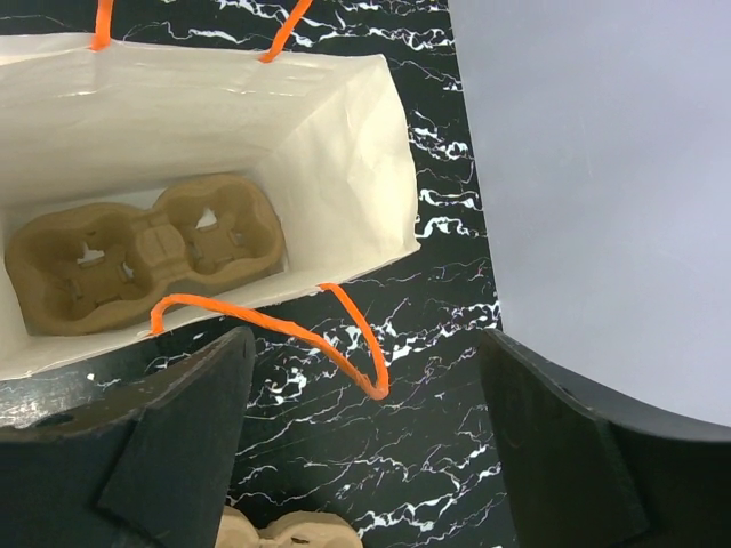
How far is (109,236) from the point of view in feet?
1.281

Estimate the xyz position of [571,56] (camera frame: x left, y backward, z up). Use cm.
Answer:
(-22.6, -49.7, 25.0)

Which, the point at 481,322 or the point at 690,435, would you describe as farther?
the point at 481,322

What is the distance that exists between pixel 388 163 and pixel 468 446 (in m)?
0.462

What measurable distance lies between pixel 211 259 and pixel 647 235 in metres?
0.438

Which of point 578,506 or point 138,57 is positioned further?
point 138,57

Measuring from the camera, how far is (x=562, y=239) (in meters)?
0.544

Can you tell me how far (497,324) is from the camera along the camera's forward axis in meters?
0.642

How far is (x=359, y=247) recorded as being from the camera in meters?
0.304

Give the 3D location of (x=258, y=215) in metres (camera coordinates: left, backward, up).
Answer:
(0.107, -0.432, 0.061)

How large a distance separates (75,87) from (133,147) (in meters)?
0.098

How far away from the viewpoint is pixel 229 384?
12.3cm

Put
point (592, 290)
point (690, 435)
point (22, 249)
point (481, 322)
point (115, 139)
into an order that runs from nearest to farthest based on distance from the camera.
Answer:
point (690, 435) < point (115, 139) < point (22, 249) < point (592, 290) < point (481, 322)

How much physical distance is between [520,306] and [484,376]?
1.653ft

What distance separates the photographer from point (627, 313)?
1.600 feet

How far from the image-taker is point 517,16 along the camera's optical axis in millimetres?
549

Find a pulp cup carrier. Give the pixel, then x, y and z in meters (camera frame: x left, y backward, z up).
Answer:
(150, 257), at (0.185, -0.374, 0.018)

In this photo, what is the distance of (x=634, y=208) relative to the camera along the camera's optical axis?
0.464 meters
